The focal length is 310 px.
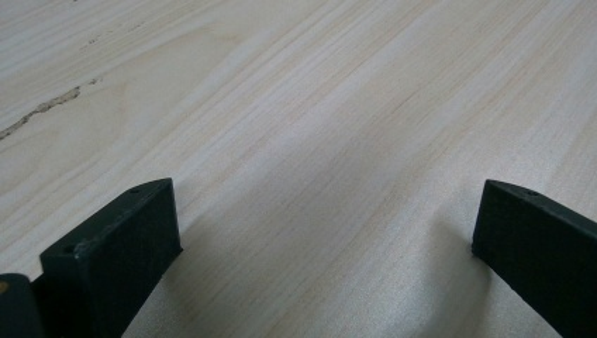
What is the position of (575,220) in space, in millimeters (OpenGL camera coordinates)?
(57, -11, -63)

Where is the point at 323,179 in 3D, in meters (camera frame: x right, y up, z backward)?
(0.009, -0.004, -0.108)

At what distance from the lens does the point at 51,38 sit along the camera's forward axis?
0.138m

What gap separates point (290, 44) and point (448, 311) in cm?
11.9

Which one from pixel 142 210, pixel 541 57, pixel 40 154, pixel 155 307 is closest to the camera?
pixel 142 210

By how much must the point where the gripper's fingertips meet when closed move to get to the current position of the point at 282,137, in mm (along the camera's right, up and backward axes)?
(-16, 20, -2)

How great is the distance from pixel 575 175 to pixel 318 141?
0.093m

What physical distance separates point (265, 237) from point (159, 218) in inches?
1.37

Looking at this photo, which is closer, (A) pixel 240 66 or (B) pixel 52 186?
(B) pixel 52 186

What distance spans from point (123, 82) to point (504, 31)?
17.3 centimetres

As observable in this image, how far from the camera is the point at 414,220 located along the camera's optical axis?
0.334ft

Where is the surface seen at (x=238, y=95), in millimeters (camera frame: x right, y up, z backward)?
(-24, 30, -125)

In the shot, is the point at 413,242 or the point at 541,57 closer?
the point at 413,242

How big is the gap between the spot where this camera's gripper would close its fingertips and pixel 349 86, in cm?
4.5

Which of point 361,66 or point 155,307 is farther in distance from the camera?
point 361,66

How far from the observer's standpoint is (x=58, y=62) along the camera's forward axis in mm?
132

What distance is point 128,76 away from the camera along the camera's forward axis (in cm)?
12.8

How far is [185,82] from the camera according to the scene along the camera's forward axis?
12.7 cm

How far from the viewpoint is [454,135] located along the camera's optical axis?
0.117 metres

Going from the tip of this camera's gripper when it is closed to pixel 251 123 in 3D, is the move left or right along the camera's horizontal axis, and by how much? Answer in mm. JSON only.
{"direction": "left", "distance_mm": 28}

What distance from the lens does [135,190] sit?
7.6 centimetres

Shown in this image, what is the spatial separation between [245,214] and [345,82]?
0.225ft

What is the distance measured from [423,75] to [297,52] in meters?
0.055

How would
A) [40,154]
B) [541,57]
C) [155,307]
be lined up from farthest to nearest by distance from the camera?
[541,57]
[40,154]
[155,307]

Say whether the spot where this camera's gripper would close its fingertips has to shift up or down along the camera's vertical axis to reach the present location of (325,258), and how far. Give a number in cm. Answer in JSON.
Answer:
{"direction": "down", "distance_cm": 2.1}

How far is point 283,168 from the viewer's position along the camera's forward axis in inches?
4.33

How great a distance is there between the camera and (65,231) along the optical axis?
0.099 m
